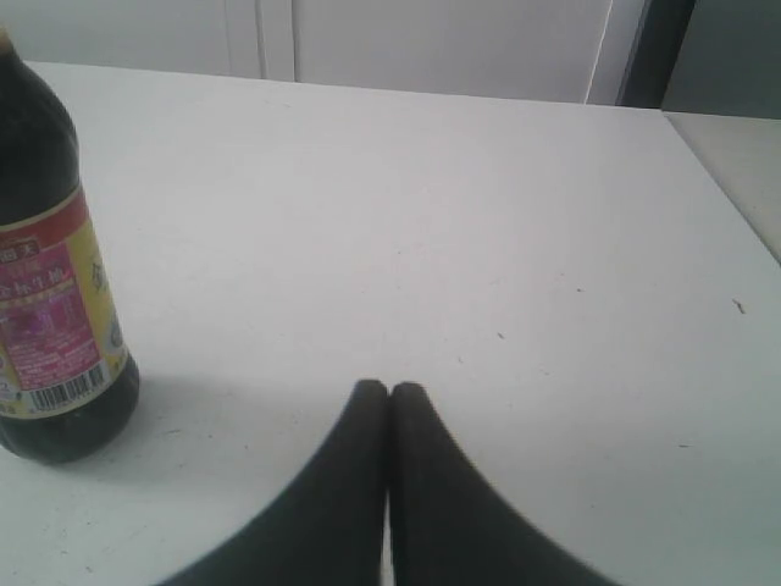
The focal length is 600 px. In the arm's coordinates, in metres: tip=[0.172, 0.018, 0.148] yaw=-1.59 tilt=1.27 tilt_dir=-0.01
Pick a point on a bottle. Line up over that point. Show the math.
Bottle: pixel (49, 305)
Spot straight below the gripper: below the picture
Gap right in the picture ≈ -0.129 m
Gap up in the picture ≈ 0.100 m
Picture right, in the arm's axes = (cos(yaw), sin(yaw)) = (cos(-1.59), sin(-1.59)) = (-0.019, -1.000)
Picture up, in the arm's axes = (-sin(yaw), cos(yaw)) = (1.000, -0.019)
Move = gap right × picture right + gap up × picture up = -0.129 × (-0.019, -1.000) + 0.100 × (1.000, -0.019) = (0.102, 0.127) m
Goal = tip + move = (0.172, 0.018) + (0.102, 0.127) = (0.274, 0.145) m
Length of the move = √(0.102² + 0.127²) = 0.163 m
Lined up to begin with (within 0.02 m)? 0.163 ≥ 0.02, so no
